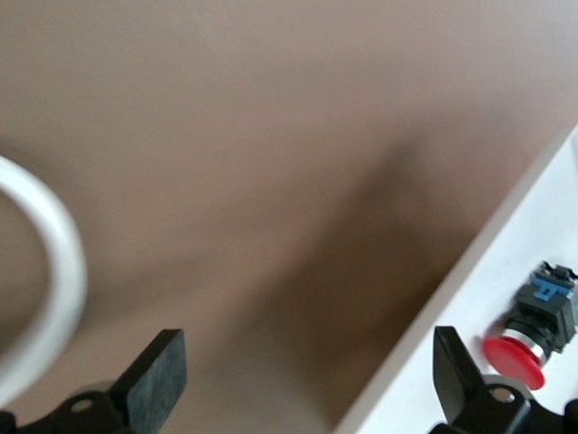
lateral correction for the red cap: right 0.13m
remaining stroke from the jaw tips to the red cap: 0.11m
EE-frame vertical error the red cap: down 0.07m
